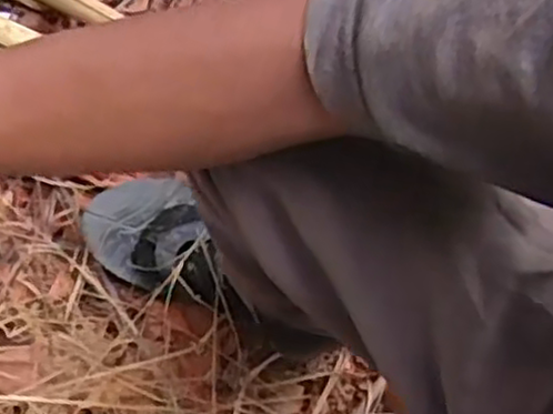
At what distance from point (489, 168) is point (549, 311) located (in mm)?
174

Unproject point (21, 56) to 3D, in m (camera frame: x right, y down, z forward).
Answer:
(-0.117, -0.069, 0.372)

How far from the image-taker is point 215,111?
1.212 ft

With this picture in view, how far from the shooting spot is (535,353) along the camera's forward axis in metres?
0.49

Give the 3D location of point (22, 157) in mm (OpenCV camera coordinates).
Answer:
(-119, -23, 381)

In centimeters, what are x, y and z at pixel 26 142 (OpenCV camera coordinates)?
(-11.7, -3.0, 37.8)

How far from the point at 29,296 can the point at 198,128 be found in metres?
0.53

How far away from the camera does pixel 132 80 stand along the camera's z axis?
0.37 meters

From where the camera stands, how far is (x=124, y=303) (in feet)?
2.75

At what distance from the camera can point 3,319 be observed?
82.9 centimetres

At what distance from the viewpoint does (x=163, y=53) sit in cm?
36.2

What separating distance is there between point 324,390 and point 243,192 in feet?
1.39

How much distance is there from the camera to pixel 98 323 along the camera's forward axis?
838mm

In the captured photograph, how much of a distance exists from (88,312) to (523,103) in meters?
0.63

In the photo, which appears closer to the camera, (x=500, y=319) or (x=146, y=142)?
(x=146, y=142)

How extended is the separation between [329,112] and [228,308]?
0.49 meters

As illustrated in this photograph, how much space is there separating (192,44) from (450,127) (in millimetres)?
118

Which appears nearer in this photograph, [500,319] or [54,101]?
[54,101]

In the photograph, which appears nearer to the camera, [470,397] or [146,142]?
[146,142]

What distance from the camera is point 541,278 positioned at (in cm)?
47.3

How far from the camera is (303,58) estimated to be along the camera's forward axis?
13.91 inches
